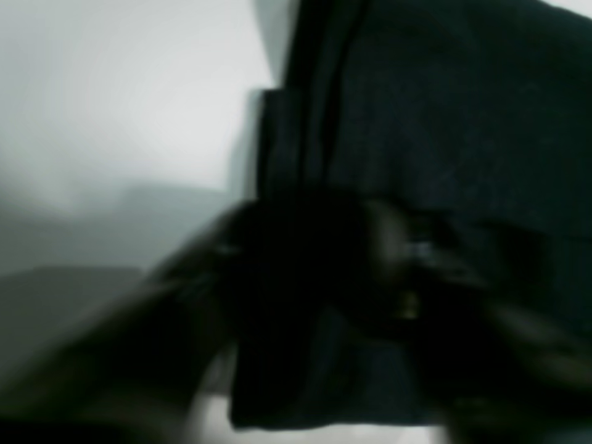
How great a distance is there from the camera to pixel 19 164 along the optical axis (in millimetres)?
103

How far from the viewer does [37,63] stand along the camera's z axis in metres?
0.104

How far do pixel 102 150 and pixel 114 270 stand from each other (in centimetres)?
3.7

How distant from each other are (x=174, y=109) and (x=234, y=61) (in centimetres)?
2.4

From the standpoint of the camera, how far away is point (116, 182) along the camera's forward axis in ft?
0.346

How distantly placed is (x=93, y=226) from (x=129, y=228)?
10 mm

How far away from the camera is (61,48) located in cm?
10.4

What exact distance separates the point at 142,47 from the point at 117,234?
0.190ft

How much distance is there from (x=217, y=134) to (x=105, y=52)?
4.1 cm

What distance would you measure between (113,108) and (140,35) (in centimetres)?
2.4

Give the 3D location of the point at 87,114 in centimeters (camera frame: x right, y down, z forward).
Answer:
(-6.2, -3.2, 10.5)

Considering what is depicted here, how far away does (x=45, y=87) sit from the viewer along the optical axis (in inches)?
4.08

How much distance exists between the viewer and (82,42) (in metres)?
0.104

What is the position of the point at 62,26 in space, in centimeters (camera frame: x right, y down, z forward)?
(-6.9, -5.9, 10.4)

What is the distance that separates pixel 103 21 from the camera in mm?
105

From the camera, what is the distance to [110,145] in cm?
10.5

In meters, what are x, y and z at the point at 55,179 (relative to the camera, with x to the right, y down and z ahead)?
(-0.072, -0.013, 0.104)

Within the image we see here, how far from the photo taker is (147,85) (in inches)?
4.17
